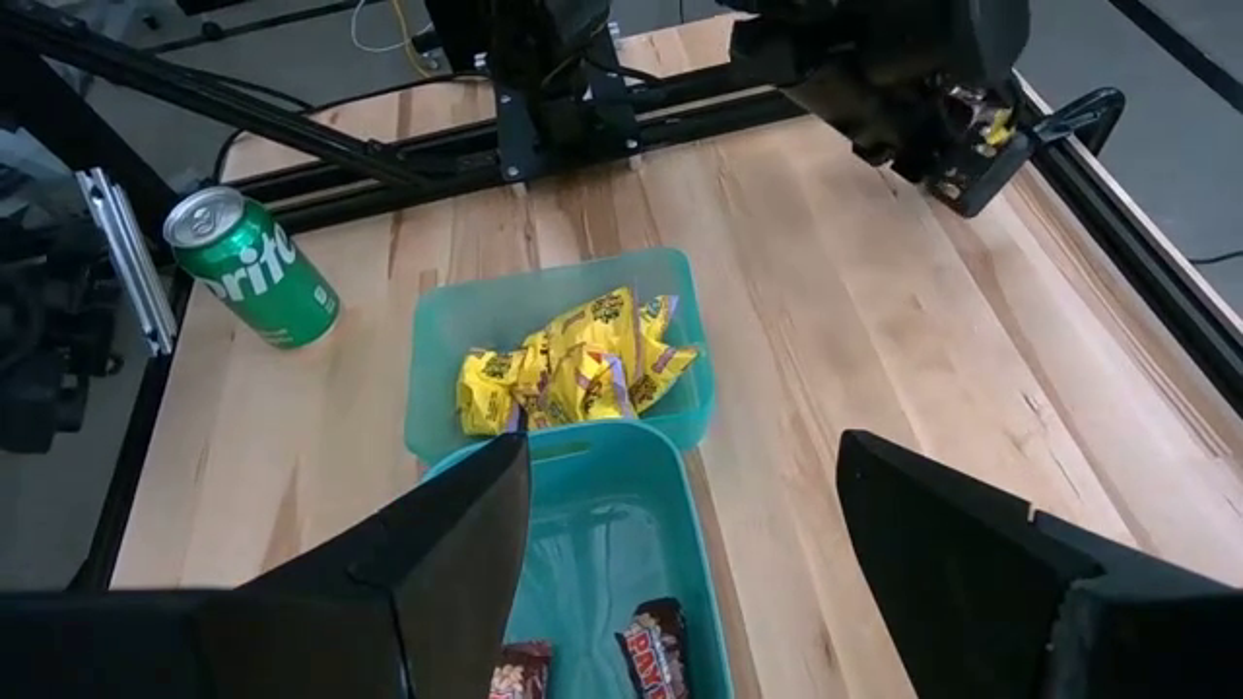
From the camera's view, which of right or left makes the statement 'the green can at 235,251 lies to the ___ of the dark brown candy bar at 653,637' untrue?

right

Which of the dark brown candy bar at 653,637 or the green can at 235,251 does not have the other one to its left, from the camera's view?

the green can

